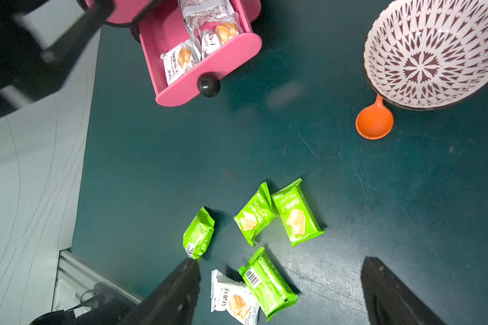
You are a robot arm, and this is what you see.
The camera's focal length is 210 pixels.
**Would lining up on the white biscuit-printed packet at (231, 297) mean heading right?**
no

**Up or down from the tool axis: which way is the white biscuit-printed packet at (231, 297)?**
down

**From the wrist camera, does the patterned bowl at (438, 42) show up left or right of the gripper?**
right

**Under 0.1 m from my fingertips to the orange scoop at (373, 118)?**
no

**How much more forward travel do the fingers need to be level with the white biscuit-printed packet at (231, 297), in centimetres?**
12.6

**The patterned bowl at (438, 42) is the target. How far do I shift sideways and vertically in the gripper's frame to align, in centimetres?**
17.8 right; 8.9 up

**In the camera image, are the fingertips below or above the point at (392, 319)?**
above

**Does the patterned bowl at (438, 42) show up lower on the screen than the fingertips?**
no

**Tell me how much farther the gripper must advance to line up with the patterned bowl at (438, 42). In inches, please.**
7.7

